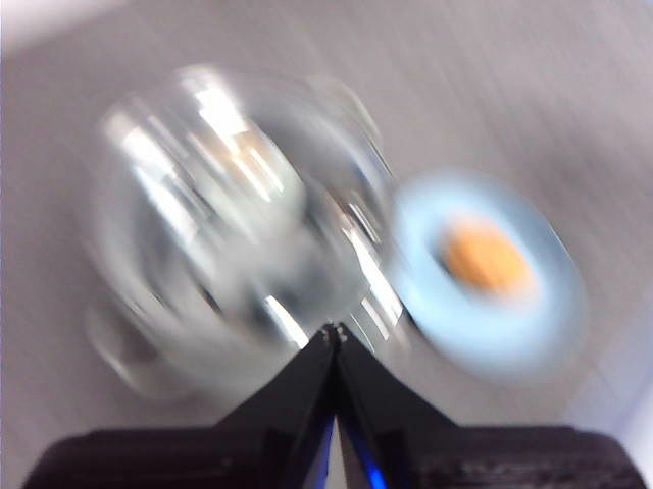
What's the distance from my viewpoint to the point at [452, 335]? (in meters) 0.472 m
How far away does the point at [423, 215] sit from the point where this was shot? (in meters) 0.540 m
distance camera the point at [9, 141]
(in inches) 22.1 in
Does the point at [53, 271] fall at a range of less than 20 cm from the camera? no
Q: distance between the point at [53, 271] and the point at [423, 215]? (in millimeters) 403 mm
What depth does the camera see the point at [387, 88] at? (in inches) 25.4 in
